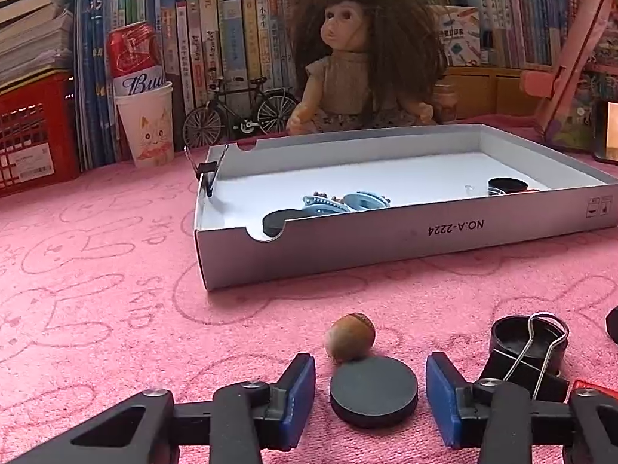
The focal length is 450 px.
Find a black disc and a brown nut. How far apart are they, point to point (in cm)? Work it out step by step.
Black disc: at (373, 391), depth ~ 15.7 cm
Brown nut: at (350, 339), depth ~ 17.2 cm
Gap in the image plane ~ 1.9 cm
Depth gap = 17.2 - 15.7 = 1.5 cm
Distance = sqrt(gap in the image plane**2 + depth gap**2) = sqrt(1.9**2 + 1.5**2) = 2.4 cm
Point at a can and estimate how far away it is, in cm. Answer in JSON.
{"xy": [134, 59], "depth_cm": 43.3}
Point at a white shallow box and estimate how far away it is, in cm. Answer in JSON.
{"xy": [426, 170], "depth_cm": 43.0}
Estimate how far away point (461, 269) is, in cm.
25.5
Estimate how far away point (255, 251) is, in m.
0.231
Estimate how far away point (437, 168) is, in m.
0.435
